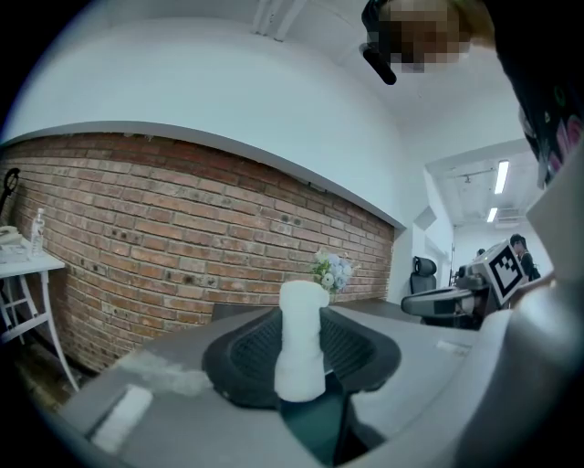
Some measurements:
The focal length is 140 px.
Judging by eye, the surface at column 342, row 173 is 26.9 inches from the camera.
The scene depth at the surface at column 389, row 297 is 41.1 inches.
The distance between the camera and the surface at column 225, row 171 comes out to 21.6 inches.
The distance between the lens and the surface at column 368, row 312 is 26.8 inches.
